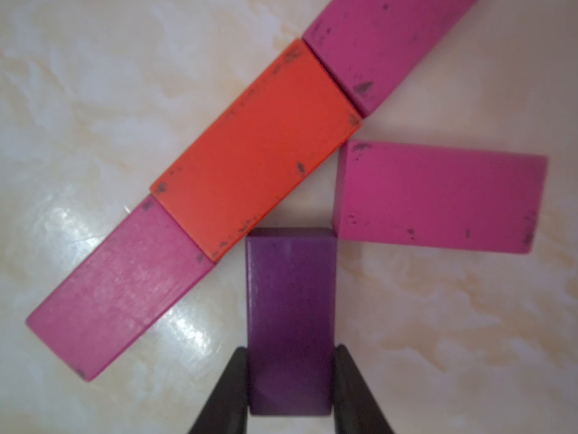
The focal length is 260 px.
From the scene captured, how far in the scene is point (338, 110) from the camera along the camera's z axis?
0.256ft

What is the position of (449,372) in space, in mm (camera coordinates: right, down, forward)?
(63, 57, 106)

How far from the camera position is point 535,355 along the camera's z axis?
0.105 m

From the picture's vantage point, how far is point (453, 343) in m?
0.104

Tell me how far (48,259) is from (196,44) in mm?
91

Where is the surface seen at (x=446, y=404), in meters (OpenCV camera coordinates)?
(0.063, 0.070, 0.108)

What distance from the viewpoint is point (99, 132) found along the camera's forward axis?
0.296 ft

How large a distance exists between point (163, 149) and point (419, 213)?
87mm

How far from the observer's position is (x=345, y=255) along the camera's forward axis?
9.8 cm

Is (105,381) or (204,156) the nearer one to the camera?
(204,156)

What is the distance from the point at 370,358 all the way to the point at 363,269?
3.4cm

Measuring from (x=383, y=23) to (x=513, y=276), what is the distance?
95 millimetres

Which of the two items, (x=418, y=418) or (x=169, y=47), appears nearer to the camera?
(x=169, y=47)

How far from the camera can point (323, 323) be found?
0.084 meters

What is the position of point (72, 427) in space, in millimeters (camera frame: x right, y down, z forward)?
(-89, 81, 108)

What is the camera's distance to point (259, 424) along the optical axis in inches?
4.27

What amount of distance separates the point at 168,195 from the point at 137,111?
3.3 cm

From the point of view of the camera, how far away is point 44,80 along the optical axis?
87mm

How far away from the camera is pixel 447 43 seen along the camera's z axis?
0.087 metres

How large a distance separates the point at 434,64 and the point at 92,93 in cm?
11.6
